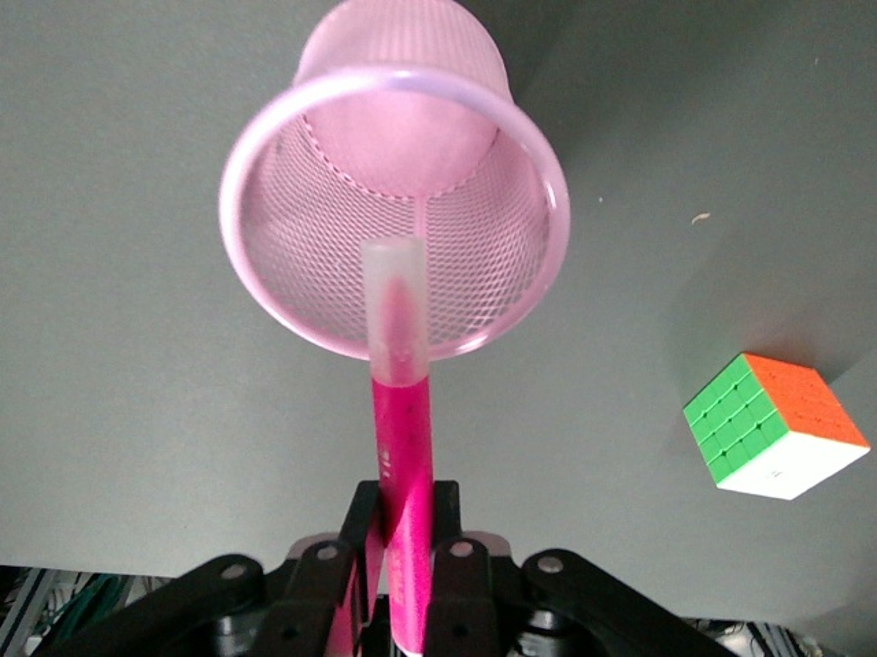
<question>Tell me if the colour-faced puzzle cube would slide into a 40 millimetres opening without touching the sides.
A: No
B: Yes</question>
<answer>A</answer>
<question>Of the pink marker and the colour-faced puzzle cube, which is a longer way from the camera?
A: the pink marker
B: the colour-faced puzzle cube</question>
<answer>B</answer>
